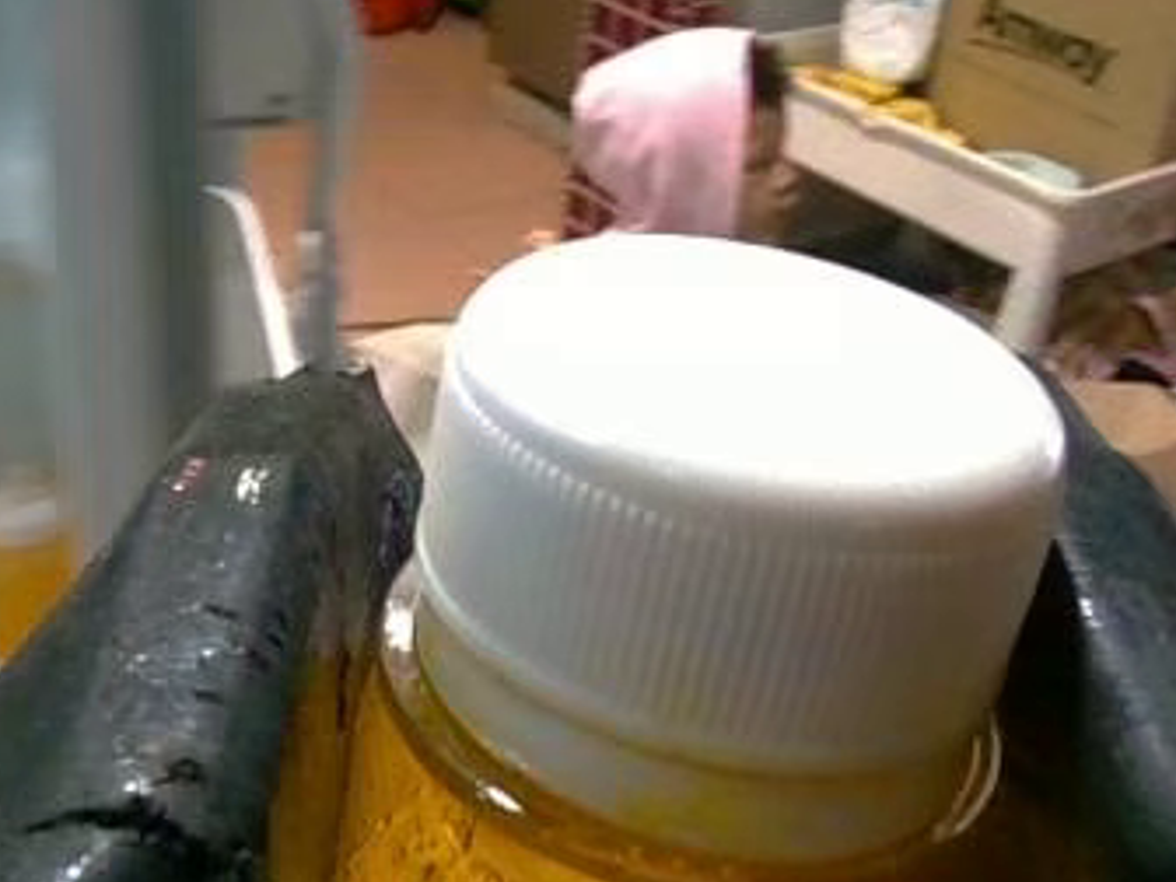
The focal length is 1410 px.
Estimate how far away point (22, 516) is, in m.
0.661
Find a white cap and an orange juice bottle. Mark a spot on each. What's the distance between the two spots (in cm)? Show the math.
White cap: at (740, 516), depth ≈ 5.8 cm
Orange juice bottle: at (26, 554), depth ≈ 66.2 cm
Gap across the image ≈ 25.1 cm
Depth gap = 66.2 - 5.8 = 60.4 cm
Distance = sqrt(gap across the image^2 + depth gap^2) = sqrt(25.1^2 + 60.4^2) = 65.4 cm
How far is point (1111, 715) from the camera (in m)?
0.063
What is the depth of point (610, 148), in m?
1.321
